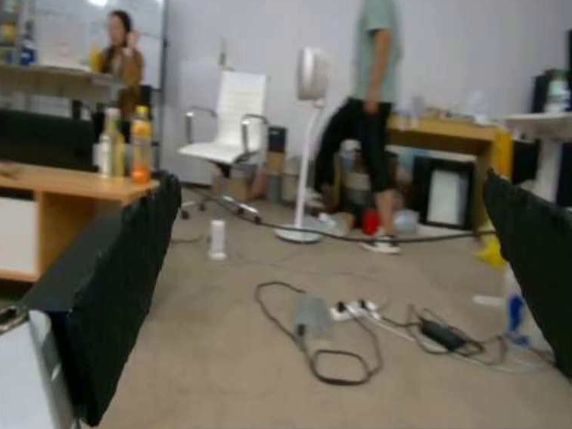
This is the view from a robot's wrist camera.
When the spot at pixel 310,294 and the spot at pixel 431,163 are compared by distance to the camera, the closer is the spot at pixel 310,294.
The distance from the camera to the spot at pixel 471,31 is 12.6 feet.
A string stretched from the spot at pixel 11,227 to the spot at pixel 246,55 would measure 10.2 feet.
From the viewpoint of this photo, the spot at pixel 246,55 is 13.1 feet away.
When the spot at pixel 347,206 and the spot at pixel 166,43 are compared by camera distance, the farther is the spot at pixel 166,43.
